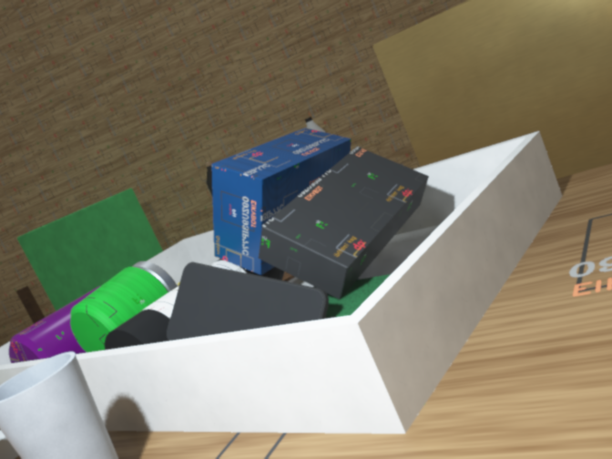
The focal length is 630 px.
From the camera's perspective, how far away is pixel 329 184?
24.22 inches

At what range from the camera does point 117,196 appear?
242.8 centimetres

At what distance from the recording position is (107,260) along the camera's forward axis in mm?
2543

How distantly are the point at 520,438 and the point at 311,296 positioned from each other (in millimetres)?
211

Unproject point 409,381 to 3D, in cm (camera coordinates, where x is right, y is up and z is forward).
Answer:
(6.3, -9.3, 38.4)

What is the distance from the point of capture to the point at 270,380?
1.377 ft

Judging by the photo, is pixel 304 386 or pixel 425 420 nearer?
pixel 425 420

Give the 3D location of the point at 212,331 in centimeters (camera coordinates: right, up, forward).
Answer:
(-8.0, -8.7, 54.0)

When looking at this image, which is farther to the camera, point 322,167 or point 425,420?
point 322,167

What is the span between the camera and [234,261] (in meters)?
0.677

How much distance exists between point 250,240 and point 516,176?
0.270 metres

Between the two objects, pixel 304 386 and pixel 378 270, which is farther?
pixel 378 270

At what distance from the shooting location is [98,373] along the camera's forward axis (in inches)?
21.42

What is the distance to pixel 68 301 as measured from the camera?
2752 millimetres

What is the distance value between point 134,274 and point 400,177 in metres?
0.311

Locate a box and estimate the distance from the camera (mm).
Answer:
(342,220), 570 mm

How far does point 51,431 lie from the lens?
1.349 ft

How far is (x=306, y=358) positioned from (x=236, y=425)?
10.8cm
